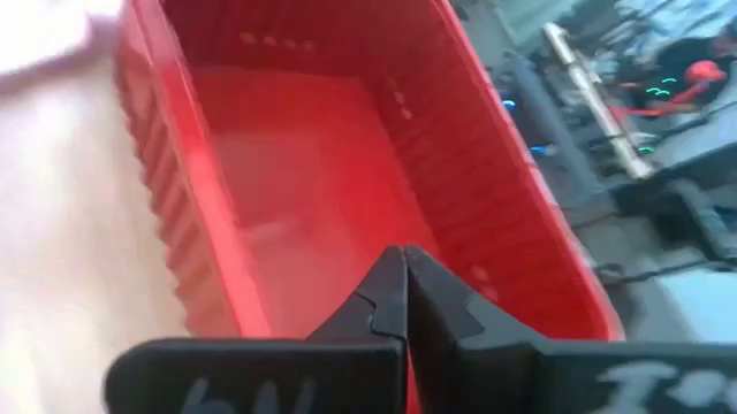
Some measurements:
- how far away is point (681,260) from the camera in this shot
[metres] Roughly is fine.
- 2.9m.
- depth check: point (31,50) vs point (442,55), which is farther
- Point (442,55).
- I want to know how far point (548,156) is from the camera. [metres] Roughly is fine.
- 3.0m.
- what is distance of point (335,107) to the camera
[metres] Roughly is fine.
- 0.6m.
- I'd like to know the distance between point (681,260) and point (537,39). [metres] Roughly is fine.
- 2.1m.
